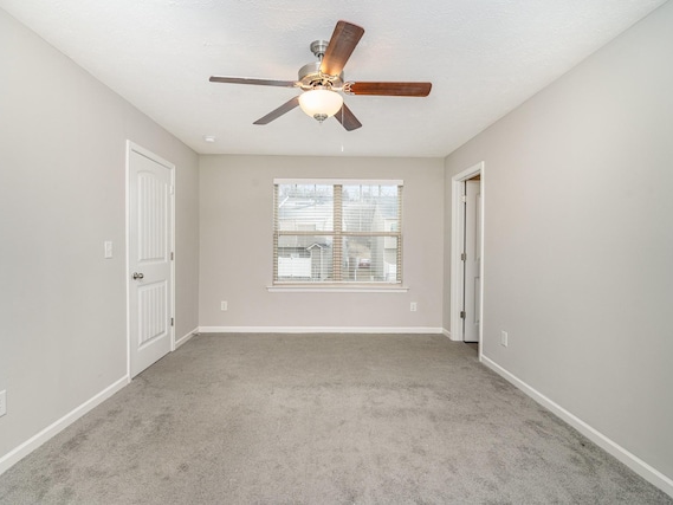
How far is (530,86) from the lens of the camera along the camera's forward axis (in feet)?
8.14

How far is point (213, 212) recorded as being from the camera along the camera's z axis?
430 centimetres

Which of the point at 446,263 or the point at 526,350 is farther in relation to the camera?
the point at 446,263

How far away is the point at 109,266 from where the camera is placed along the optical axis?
2.46 metres

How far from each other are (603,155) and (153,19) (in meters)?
2.72

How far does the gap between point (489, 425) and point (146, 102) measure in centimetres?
366

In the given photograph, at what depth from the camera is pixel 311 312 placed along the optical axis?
4396mm

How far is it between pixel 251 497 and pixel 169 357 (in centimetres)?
229

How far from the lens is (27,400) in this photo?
177cm

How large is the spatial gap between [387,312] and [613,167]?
9.81ft

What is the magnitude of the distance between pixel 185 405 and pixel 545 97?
358 cm

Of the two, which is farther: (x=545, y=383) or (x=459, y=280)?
(x=459, y=280)

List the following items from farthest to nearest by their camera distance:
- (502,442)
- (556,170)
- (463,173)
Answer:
(463,173) > (556,170) > (502,442)

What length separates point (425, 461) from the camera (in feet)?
5.93

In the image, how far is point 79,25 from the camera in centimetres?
174

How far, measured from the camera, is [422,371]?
3.11 m

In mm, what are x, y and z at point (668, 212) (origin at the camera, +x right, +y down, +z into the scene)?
(1636, -198, 1638)

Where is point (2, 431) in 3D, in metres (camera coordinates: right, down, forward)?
(-1.77, 0.95, 1.62)

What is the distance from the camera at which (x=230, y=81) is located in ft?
5.73

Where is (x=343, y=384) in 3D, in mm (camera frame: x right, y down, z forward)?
(56, 1157, 2791)

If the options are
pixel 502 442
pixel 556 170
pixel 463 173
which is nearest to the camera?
pixel 502 442

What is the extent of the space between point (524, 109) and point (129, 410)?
389 cm

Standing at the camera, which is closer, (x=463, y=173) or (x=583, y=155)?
(x=583, y=155)
